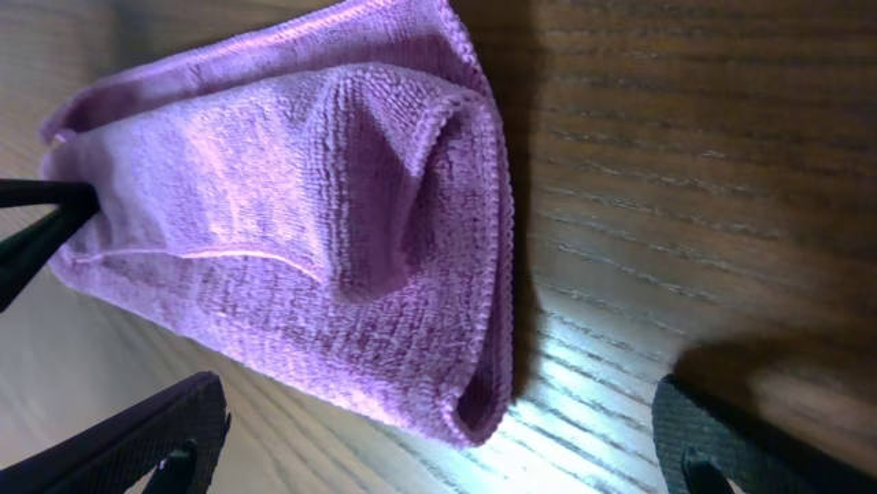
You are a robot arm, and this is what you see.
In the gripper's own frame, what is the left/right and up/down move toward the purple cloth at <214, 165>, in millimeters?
77 mm left, 32 mm up

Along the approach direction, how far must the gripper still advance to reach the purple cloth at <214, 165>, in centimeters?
7.9 cm

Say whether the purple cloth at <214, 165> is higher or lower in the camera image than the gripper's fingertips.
higher

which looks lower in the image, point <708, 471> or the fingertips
point <708, 471>

